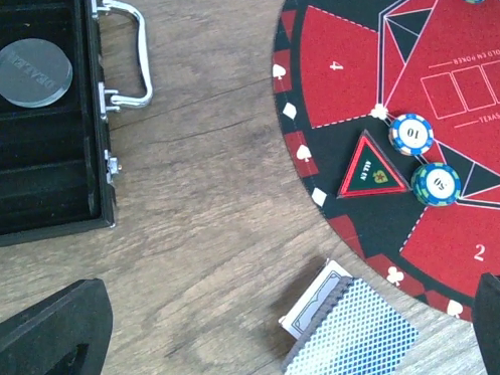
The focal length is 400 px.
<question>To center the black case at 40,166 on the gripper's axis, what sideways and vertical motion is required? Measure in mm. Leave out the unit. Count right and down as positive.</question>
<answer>-193, +61</answer>
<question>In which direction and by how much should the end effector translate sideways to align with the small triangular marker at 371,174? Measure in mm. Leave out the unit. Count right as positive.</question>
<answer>+74</answer>
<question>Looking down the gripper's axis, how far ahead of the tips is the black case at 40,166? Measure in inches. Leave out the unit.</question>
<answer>7.8</answer>
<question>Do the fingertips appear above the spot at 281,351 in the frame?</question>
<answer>yes</answer>
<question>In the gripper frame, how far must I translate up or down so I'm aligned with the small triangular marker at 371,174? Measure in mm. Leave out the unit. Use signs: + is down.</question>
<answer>+93</answer>
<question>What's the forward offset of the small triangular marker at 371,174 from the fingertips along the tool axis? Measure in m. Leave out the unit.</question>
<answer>0.247</answer>
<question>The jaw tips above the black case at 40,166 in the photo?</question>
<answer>no</answer>
